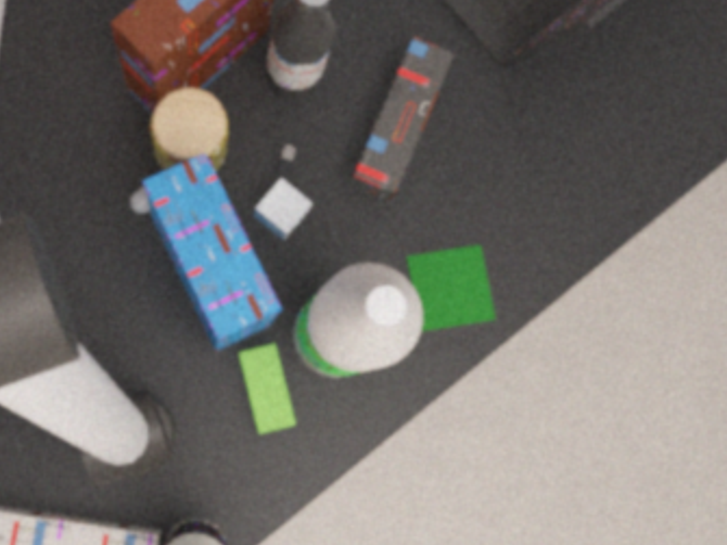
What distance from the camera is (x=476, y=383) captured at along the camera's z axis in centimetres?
200.7

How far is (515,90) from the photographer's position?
1149 mm

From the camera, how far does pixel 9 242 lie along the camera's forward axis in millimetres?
387

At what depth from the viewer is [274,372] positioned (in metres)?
1.045

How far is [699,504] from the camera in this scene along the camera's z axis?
2.042 meters

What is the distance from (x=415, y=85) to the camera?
42.87 inches

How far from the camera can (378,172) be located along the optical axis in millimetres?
1070

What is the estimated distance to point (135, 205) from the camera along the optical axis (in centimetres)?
104.6
